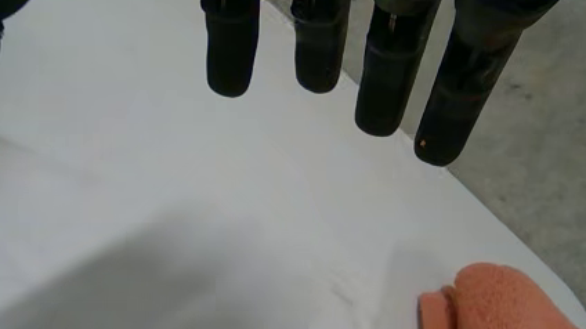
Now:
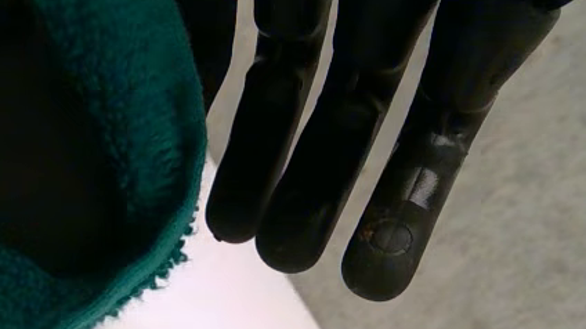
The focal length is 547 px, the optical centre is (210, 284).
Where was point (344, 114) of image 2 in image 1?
moved
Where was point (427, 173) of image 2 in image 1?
moved
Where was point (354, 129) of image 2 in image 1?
moved
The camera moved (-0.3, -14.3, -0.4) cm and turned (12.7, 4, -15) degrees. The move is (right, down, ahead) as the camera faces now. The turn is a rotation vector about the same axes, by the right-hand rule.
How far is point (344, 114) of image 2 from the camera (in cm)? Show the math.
Match in image 1: it moved, so can't triangulate
Estimated depth ≈ 12.8 cm
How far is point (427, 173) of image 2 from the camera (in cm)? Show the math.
Match in image 1: it moved, so can't triangulate
Estimated depth ≈ 11.6 cm
